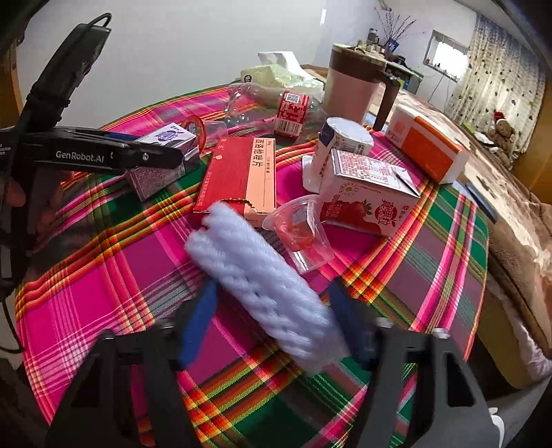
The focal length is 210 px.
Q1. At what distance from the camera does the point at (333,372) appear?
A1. 10.1cm

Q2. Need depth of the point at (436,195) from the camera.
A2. 22.4cm

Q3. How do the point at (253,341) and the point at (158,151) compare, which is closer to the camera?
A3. the point at (253,341)

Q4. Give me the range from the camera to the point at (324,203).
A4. 15.1cm

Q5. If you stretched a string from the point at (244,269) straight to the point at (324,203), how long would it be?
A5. 7.8cm

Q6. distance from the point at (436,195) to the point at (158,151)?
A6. 32.5cm

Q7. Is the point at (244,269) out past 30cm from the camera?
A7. no

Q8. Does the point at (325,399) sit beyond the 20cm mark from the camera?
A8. no

